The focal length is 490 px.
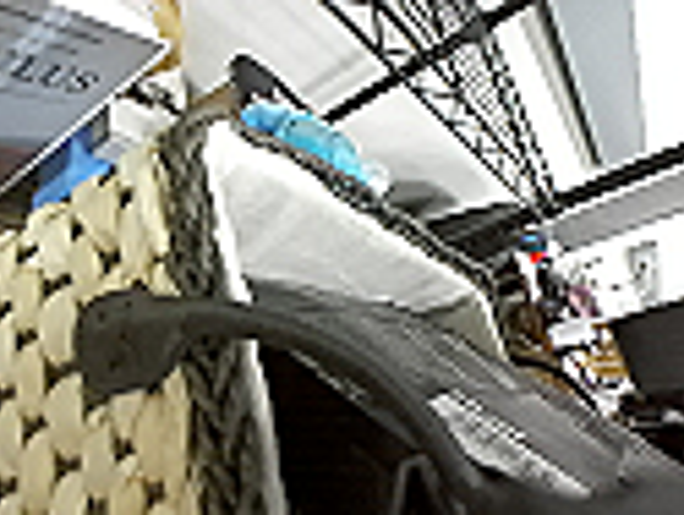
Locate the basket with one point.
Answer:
(35, 358)

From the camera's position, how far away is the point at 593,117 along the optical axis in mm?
1113

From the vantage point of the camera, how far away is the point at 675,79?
1.041 metres

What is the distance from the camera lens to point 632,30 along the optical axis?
88.3cm

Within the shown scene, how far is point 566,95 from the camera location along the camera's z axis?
100.8 centimetres

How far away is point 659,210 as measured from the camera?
1889 mm

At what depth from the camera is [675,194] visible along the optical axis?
1.799 m

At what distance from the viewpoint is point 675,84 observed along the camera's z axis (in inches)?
41.64

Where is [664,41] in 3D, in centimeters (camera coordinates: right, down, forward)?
(61.3, -41.0, 92.6)

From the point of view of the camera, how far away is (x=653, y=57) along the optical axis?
3.161 ft
